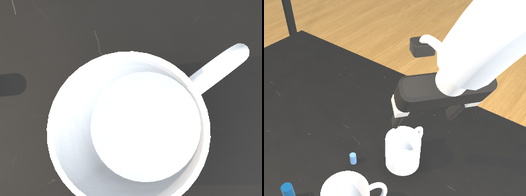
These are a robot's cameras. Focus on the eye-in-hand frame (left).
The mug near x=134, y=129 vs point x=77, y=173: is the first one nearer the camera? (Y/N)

N

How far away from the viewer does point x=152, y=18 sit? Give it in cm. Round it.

Looks like 28cm.

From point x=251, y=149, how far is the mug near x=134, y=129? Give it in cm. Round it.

Close to 8cm.

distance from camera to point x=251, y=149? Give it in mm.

I'd say 268mm.

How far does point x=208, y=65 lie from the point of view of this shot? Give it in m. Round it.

It's about 0.21m away.

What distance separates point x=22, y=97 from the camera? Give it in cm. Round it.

Somewhere near 29cm.

